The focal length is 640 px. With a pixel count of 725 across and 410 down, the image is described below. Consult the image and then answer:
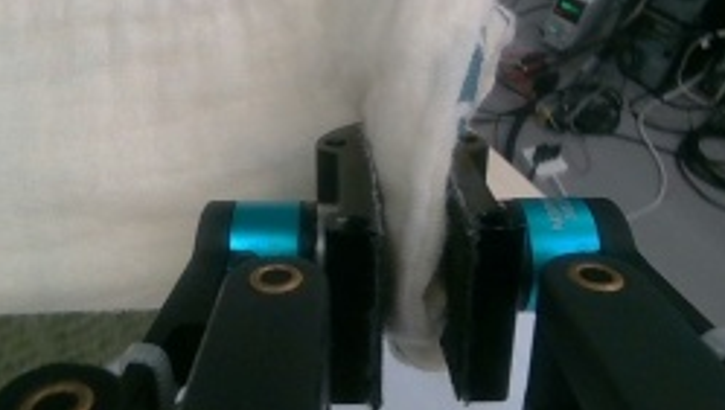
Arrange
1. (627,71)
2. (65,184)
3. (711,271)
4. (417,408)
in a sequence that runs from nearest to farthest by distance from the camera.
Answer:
(65,184), (417,408), (711,271), (627,71)

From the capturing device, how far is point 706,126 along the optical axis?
4.713 feet

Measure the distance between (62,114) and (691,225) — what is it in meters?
1.33

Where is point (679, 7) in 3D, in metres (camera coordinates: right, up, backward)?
(0.676, 0.424, -1.352)

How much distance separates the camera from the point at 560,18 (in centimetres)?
149.3

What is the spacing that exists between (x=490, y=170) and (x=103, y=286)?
0.29m

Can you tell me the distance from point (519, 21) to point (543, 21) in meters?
0.06

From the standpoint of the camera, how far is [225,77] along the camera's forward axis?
0.14 m

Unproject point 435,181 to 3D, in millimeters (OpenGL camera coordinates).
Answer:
(10, 3, -92)

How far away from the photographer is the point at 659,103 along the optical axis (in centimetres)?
148.5

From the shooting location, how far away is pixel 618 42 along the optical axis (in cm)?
149.4

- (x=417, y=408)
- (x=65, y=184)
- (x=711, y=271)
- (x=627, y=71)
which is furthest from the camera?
(x=627, y=71)

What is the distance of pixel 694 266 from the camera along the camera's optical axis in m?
1.21

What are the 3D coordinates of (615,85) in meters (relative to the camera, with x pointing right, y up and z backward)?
(0.585, 0.278, -1.479)

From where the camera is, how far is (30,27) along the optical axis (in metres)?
0.14

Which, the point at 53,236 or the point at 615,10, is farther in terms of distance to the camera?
the point at 615,10

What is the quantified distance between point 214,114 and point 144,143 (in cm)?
1.7

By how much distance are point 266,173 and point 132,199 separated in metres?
0.03

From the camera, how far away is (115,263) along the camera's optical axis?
0.14 meters

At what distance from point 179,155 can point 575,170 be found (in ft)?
4.20

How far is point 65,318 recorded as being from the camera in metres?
0.24

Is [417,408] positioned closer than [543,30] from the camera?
Yes
